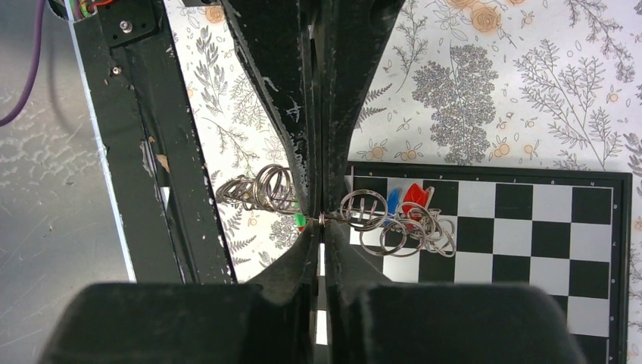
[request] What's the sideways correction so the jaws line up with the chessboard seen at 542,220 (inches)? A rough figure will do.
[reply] Right: 8 in.
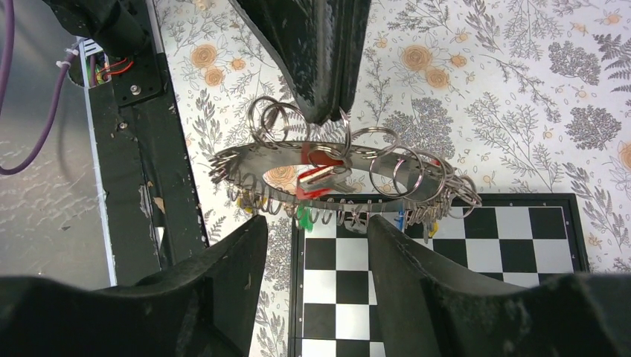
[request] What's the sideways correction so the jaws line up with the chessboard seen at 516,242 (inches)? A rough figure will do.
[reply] Right: 8 in.
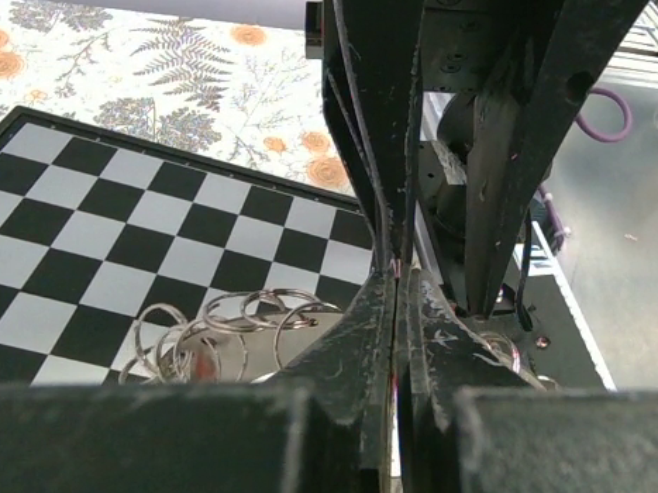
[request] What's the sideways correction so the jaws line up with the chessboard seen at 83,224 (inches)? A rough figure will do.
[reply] Left: 9 in.
